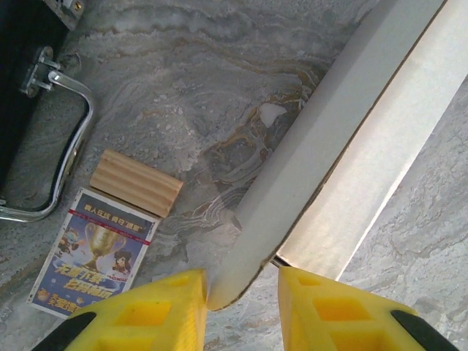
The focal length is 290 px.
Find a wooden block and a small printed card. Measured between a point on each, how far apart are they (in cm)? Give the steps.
Wooden block: pixel (135, 183), depth ≈ 20.6 cm
Small printed card: pixel (95, 257), depth ≈ 19.8 cm
Offset across the image ≈ 5.8 cm
Depth offset = 20.6 − 19.8 = 0.8 cm
Total distance = √(offset across the image² + depth offset²) = √(5.8² + 0.8²) = 5.9 cm
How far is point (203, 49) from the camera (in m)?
0.228
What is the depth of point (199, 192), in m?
0.226
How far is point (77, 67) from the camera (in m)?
0.217
